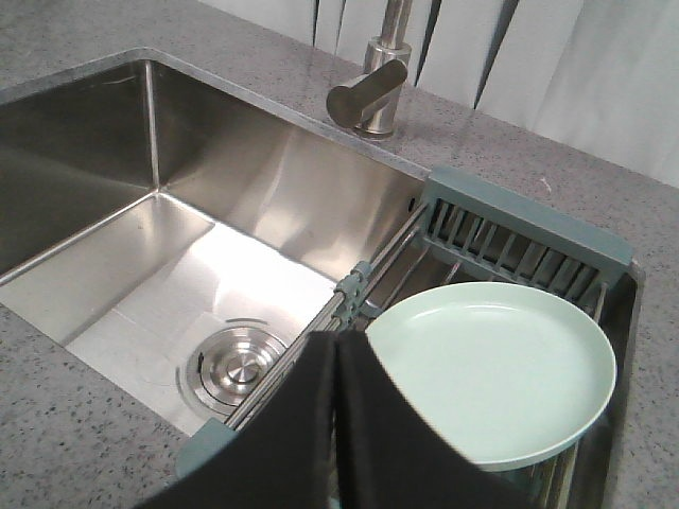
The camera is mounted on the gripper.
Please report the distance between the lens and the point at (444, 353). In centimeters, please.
41.4 cm

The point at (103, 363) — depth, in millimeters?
535 mm

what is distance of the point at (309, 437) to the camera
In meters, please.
0.075 m

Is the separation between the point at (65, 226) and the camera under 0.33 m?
no

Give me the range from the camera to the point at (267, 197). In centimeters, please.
64.7 cm

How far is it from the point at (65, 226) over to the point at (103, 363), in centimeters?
19.3 cm

